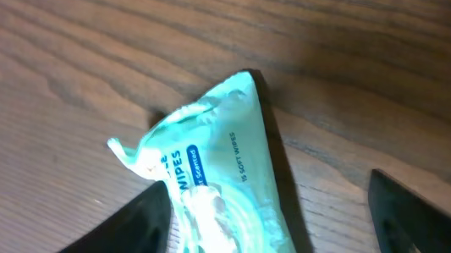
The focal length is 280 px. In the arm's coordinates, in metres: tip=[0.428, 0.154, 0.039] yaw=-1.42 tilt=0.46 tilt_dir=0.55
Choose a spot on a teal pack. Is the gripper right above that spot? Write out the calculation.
Teal pack: at (202, 151)
Where the gripper would land: (274, 175)
Offset right in the picture ≈ -0.028 m
Offset up in the picture ≈ 0.012 m
Picture right, in the arm's axes = (cos(yaw), sin(yaw)) = (cos(-1.42), sin(-1.42)) = (0.150, -0.989)
Picture up, in the arm's axes = (-sin(yaw), cos(yaw)) = (0.989, 0.150)
Move = offset right × picture right + offset up × picture up = -0.028 × (0.150, -0.989) + 0.012 × (0.989, 0.150) = (0.008, 0.029) m
New position = tip + move = (0.428, 0.154) + (0.008, 0.029) = (0.436, 0.183) m
Length of the move = √(0.008² + 0.029²) = 0.030 m
Lined up (within 0.02 m)? 0.030 ≥ 0.02, so no
